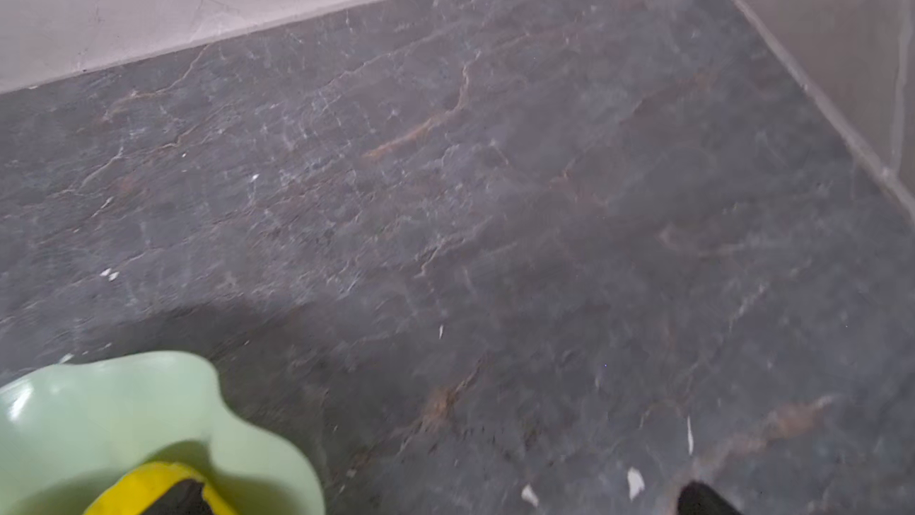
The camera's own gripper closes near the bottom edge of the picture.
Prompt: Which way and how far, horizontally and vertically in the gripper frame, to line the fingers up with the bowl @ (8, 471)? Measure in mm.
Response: 213 millimeters left, 116 millimeters down.

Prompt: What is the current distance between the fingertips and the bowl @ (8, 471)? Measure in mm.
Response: Around 262 millimeters.

